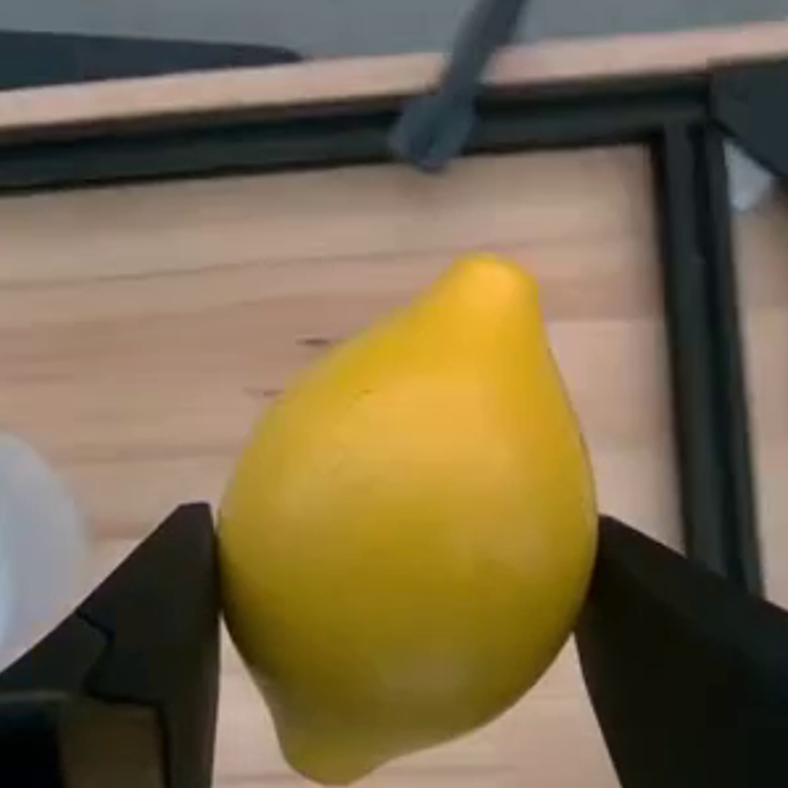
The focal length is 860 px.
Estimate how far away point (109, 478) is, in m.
0.319
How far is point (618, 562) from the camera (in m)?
0.096
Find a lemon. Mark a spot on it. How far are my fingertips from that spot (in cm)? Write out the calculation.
Where the fingertips would meet: pixel (403, 553), depth ≈ 10.9 cm
Lemon: pixel (409, 512), depth ≈ 8.3 cm
Ahead = object depth − fingertip depth = 8.3 − 10.9 = -2.6 cm
Right of the fingertips ≈ -0.2 cm
Down from the fingertips ≈ -0.8 cm
Total distance = √(ahead² + right² + down²) = √((-2.6)² + (-0.2)² + (-0.8)²) = 2.7 cm
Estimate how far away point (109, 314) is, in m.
0.322
